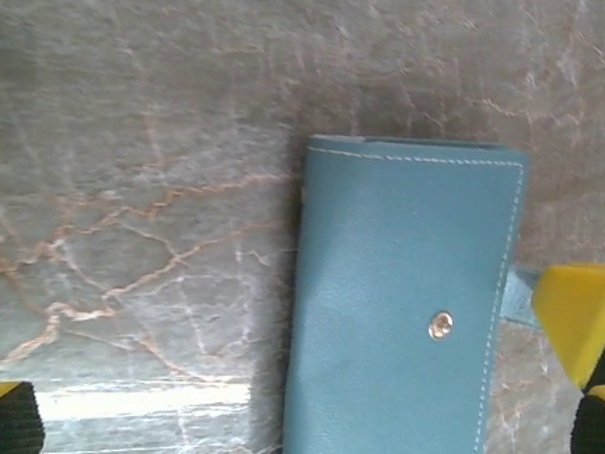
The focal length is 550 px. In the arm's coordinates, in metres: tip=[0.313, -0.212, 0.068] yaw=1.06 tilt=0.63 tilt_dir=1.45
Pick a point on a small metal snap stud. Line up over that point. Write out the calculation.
Small metal snap stud: at (441, 324)
Where the gripper would land: (183, 304)
Gap right in the picture ~ 0.070 m
Gap up in the picture ~ -0.017 m
Picture right, in the arm's axes = (cos(yaw), sin(yaw)) = (cos(1.06), sin(1.06)) = (0.489, 0.872)
Picture up, in the arm's axes = (-sin(yaw), cos(yaw)) = (-0.872, 0.489)
Move = gap right * picture right + gap up * picture up = 0.070 * (0.489, 0.872) + (-0.017) * (-0.872, 0.489) = (0.049, 0.053) m
New position = tip + move = (0.313, -0.212) + (0.049, 0.053) = (0.362, -0.159) m
Distance to move = sqrt(0.049**2 + 0.053**2) = 0.072 m
Lined up before moving (within 0.02 m)? 0.072 >= 0.02, so no
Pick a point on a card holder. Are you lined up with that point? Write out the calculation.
Card holder: at (411, 220)
Where the gripper would land: (183, 304)
Gap right in the picture ~ 0.057 m
Gap up in the picture ~ 0.017 m
Picture right, in the arm's axes = (cos(yaw), sin(yaw)) = (cos(1.06), sin(1.06)) = (0.489, 0.872)
Picture up, in the arm's axes = (-sin(yaw), cos(yaw)) = (-0.872, 0.489)
Move = gap right * picture right + gap up * picture up = 0.057 * (0.489, 0.872) + 0.017 * (-0.872, 0.489) = (0.013, 0.058) m
New position = tip + move = (0.313, -0.212) + (0.013, 0.058) = (0.326, -0.154) m
Distance to move = sqrt(0.013**2 + 0.058**2) = 0.059 m
Lined up (within 0.02 m)? 0.059 >= 0.02, so no
